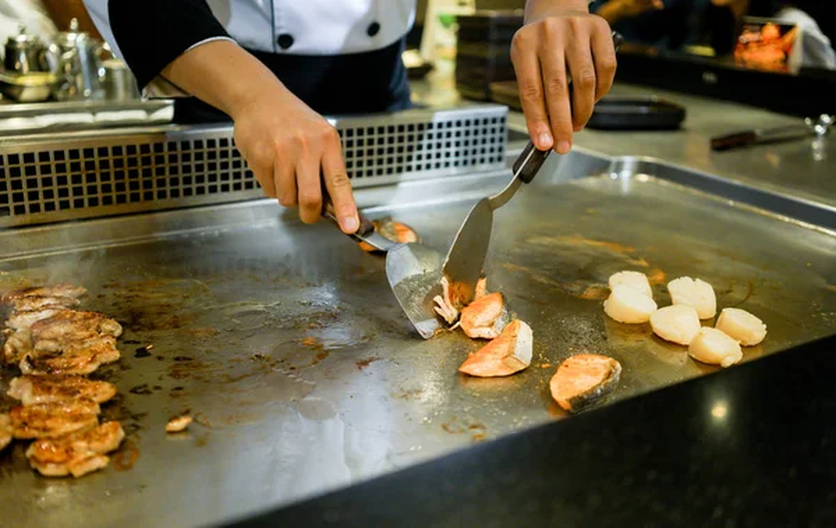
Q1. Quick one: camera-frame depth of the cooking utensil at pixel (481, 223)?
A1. Depth: 977 mm.

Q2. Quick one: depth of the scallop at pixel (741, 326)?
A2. Depth: 910 mm.

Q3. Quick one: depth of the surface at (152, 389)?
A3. Depth: 820 mm.

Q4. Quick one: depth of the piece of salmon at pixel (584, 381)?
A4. Depth: 823 mm.

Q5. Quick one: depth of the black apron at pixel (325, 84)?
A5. Depth: 1261 mm.

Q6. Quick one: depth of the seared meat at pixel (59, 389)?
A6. Depth: 796 mm.

